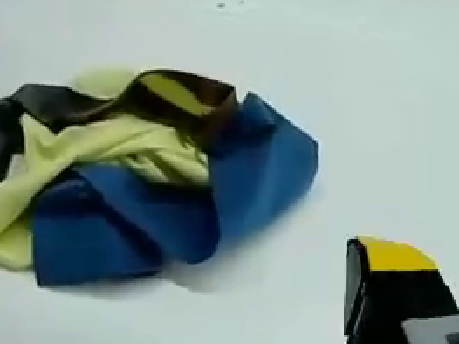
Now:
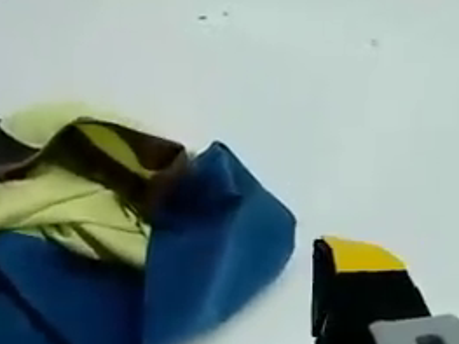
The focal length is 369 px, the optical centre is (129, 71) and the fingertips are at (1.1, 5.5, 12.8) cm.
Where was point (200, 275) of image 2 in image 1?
[252, 185]
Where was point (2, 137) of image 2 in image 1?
[70, 94]
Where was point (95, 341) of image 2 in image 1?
[175, 241]
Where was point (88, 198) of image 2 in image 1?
[158, 131]
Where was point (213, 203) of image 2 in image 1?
[256, 131]
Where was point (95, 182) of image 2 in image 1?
[158, 123]
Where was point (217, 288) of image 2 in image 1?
[266, 195]
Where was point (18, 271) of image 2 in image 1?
[108, 192]
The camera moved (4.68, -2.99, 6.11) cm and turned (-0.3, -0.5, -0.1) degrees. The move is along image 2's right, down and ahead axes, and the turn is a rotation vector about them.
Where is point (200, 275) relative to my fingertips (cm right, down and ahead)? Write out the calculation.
In image 1: (252, 185)
Lens distortion: too large to triangulate
Estimated depth ≈ 15.7 cm
Right of the camera ≈ 3.5 cm
Down from the camera ≈ 9.9 cm
From the fingertips = (right, down, depth) - fingertips = (3.5, 9.9, 15.7) - (1.1, 5.5, 12.8) = (2.4, 4.4, 2.9) cm
Is that point where the fingertips would close? no
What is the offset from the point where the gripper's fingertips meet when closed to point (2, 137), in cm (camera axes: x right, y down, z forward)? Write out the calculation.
In image 1: (70, 94)
Lens distortion: too large to triangulate
Estimated depth ≈ 26.0 cm
Right of the camera ≈ -9.4 cm
Down from the camera ≈ 4.9 cm
From the fingertips = (right, down, depth) - fingertips = (-9.4, 4.9, 26.0) - (1.1, 5.5, 12.8) = (-10.5, -0.6, 13.2) cm
Is that point where the fingertips would close? no
